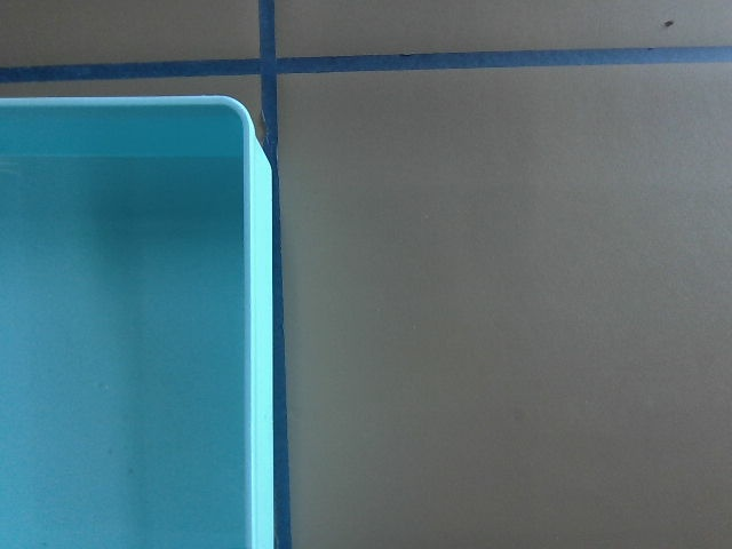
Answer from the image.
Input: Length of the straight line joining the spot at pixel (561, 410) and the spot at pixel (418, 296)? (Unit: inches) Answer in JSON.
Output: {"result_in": 4.9}
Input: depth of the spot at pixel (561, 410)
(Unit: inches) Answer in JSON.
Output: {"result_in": 14.1}
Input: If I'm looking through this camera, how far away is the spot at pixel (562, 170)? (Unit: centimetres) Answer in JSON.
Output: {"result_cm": 35.0}
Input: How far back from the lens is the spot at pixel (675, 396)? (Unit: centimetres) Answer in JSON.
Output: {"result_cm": 35.8}
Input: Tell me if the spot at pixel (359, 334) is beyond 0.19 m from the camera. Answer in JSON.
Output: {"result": true}
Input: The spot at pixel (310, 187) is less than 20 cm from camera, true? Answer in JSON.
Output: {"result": false}
